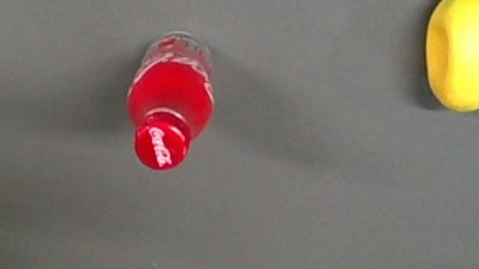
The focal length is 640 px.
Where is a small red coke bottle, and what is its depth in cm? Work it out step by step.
Location: (170, 93)
Edge pixels: (127, 104), (211, 97)
Span in the image = √((211 − 127)² + (104 − 97)²) = 84 px
Real span ≈ 4.9 cm
Distance from the camera = focal length × real span / span in the image = 640 × 4.9 / 84 = 37.3 cm
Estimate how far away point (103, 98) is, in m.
0.495
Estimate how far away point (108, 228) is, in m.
0.537
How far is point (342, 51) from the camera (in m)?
0.472
